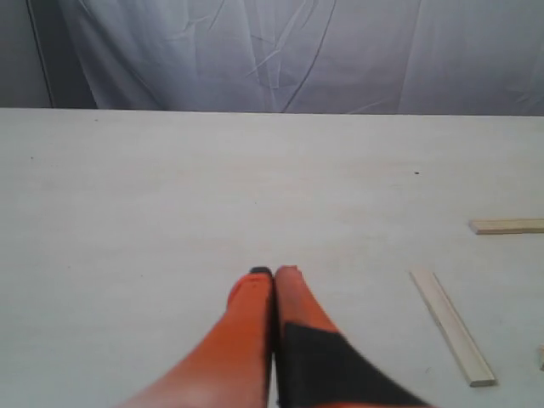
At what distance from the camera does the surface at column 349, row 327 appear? 13.2 inches.
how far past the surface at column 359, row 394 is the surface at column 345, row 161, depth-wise 20.2 inches.
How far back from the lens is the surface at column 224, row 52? 30.8 inches.
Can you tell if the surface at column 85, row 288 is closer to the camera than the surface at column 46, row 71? Yes.
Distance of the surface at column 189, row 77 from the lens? 32.4 inches.
